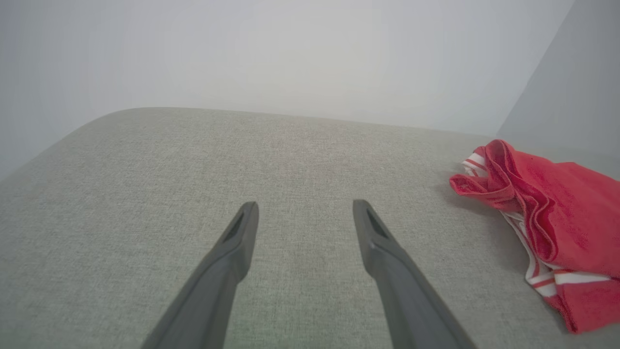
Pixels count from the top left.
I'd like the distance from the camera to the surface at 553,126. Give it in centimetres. 57.4 centimetres
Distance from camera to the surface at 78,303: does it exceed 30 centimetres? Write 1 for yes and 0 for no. 0
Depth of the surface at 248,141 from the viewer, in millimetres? 324 millimetres
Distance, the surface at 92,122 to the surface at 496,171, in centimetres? 55.4 centimetres
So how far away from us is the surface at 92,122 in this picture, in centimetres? 37.0 centimetres
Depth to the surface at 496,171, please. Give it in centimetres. 22.4 centimetres
